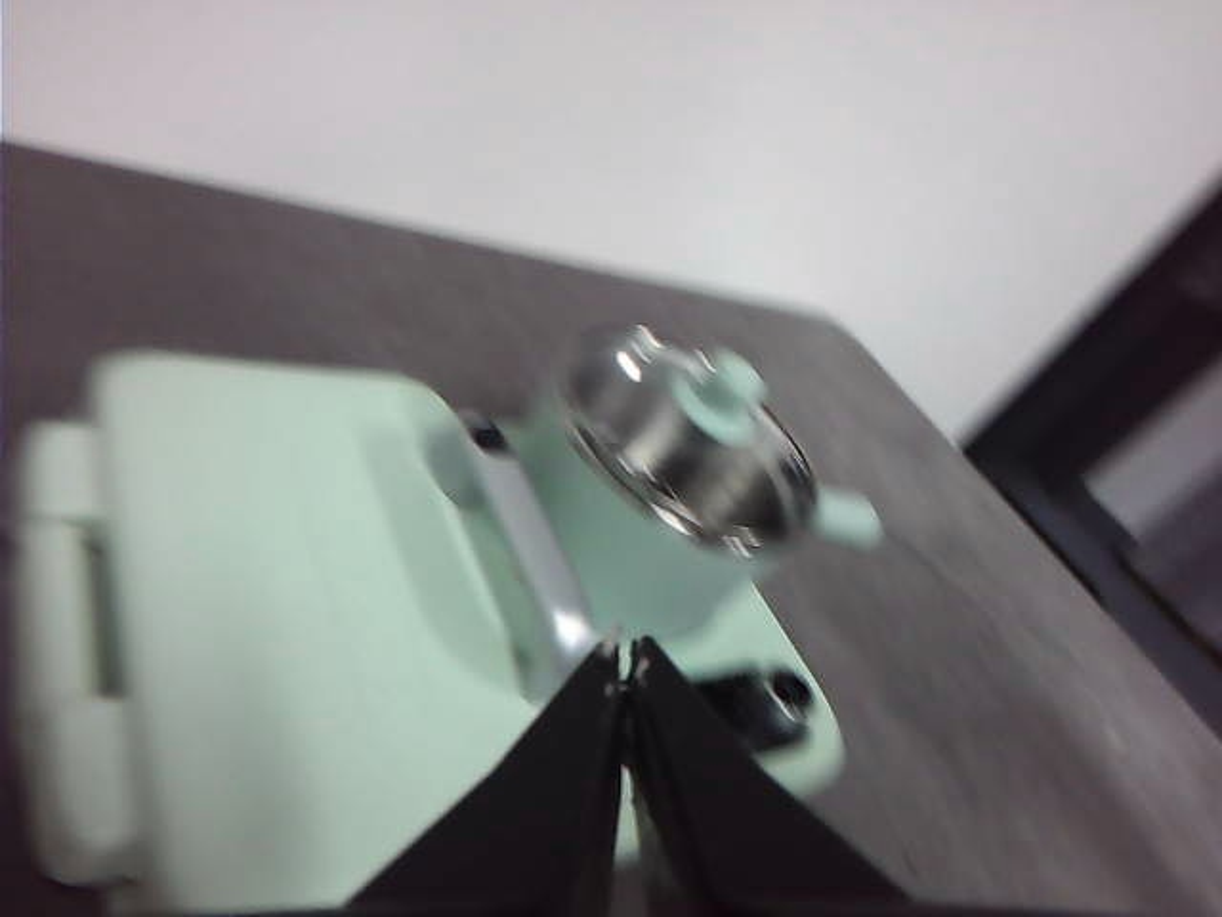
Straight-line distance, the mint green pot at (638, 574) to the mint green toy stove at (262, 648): 17 cm.
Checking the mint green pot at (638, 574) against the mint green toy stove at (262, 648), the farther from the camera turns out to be the mint green pot.
